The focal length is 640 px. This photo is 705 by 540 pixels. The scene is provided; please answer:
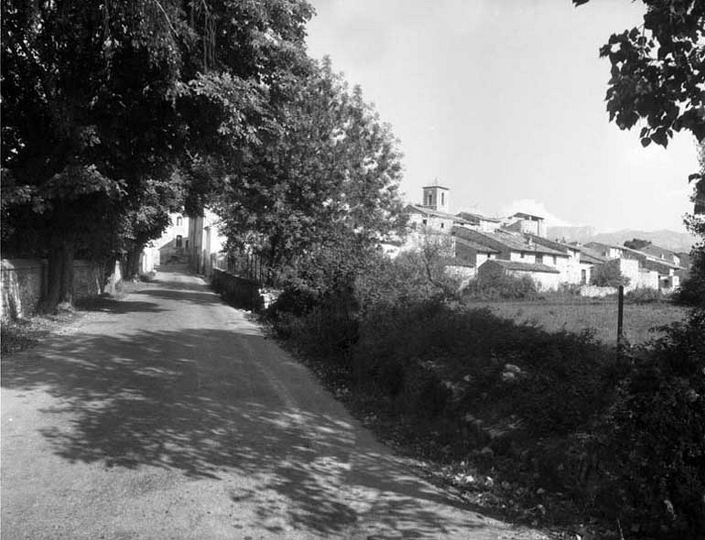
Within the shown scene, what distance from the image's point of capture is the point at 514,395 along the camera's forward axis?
634cm

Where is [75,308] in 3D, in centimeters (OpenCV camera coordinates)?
(-820, 115, 1888)

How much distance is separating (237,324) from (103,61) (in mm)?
7385

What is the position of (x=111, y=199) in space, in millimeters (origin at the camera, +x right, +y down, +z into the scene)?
(-6193, -1810, 16375)

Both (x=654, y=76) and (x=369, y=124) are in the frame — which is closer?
(x=654, y=76)

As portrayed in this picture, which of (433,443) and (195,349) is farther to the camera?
(195,349)

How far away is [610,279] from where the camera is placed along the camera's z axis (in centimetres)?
6406

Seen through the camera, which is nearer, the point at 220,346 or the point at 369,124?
the point at 220,346

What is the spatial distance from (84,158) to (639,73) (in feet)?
43.3

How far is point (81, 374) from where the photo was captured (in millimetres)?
9023

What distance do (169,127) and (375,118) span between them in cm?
1148

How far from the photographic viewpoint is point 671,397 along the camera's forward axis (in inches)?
161

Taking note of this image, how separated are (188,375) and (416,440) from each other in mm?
4043

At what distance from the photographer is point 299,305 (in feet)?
51.4

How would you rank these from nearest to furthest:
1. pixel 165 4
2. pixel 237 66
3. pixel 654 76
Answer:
1. pixel 654 76
2. pixel 165 4
3. pixel 237 66

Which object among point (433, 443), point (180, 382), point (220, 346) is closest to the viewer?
point (433, 443)

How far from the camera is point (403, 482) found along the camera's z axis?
531 centimetres

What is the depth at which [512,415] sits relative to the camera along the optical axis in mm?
6113

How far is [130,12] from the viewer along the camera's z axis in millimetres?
10797

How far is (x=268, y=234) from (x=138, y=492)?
1854cm

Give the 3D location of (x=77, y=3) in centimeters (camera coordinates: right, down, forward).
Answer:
(-528, -512, 1224)

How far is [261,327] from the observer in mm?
17156

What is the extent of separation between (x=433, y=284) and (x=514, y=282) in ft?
103
